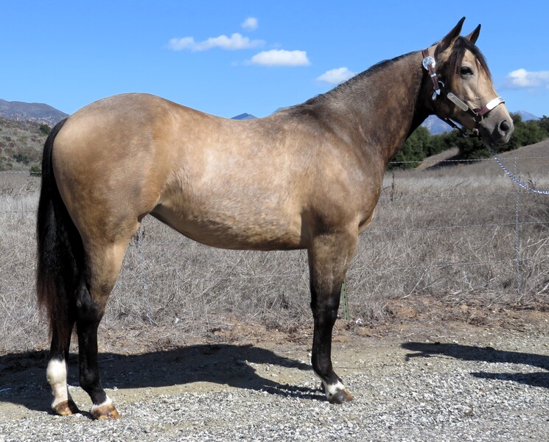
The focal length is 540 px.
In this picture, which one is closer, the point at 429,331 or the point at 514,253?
the point at 429,331

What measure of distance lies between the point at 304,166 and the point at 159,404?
205cm

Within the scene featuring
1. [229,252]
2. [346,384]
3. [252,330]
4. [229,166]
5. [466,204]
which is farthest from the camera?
[466,204]

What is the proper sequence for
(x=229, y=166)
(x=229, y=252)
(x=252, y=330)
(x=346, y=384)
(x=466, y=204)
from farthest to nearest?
(x=466, y=204) > (x=229, y=252) > (x=252, y=330) > (x=346, y=384) > (x=229, y=166)

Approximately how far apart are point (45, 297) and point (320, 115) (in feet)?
7.86

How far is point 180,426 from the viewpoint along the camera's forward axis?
3.59 metres

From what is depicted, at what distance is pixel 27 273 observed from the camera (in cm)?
662

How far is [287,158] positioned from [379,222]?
592 centimetres

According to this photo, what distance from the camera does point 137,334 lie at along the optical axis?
5.69 metres

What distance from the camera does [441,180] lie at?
56.4ft

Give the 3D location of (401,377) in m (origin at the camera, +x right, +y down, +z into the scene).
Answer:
(1.05, 1.30, 4.49)

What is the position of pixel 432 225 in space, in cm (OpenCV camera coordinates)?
(286, 9, 977)

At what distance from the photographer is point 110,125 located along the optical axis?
3480mm

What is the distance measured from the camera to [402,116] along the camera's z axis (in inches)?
166

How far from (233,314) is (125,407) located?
2.34 m

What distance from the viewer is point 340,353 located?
518 cm

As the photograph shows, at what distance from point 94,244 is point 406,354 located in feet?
10.2

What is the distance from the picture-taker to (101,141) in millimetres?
3428

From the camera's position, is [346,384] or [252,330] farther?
[252,330]

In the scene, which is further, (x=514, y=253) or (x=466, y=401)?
(x=514, y=253)

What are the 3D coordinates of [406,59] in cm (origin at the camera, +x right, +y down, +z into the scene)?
(104, -127, 426)

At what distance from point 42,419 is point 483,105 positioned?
3849 millimetres

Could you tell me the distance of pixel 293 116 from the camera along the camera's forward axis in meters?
4.14
